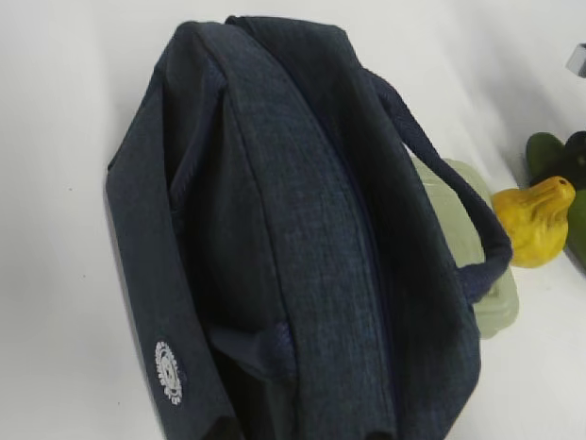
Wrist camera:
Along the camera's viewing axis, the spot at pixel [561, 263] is 42.4 centimetres out.
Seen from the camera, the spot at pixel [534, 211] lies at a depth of 39.2 centimetres.
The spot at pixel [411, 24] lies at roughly 48.3 centimetres from the camera.
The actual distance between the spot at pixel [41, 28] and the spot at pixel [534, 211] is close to 43.3 centimetres.
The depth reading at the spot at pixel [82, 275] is 34.3 centimetres.
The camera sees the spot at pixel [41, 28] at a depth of 37.5 centimetres.
